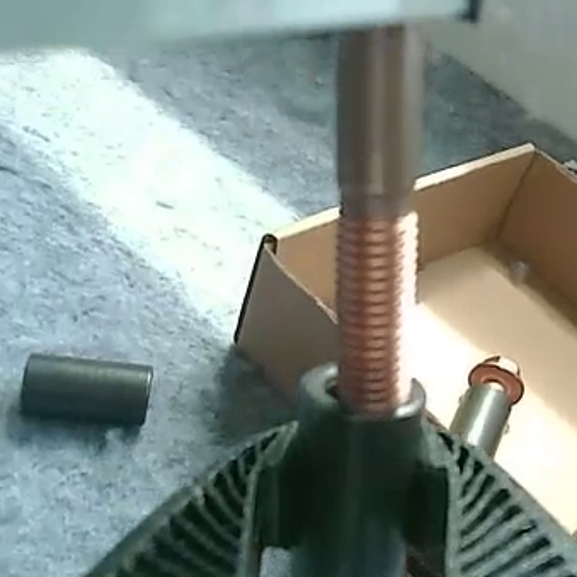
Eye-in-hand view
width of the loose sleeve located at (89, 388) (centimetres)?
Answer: 2 centimetres
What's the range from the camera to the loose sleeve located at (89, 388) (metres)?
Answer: 0.22 metres
